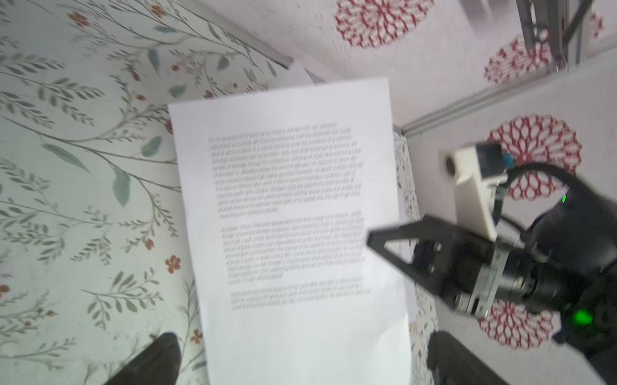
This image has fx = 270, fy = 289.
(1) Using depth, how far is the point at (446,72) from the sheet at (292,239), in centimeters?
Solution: 62.0 centimetres.
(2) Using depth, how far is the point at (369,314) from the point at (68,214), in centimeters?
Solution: 29.8 centimetres.
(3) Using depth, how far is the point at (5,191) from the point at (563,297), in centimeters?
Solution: 49.7 centimetres.
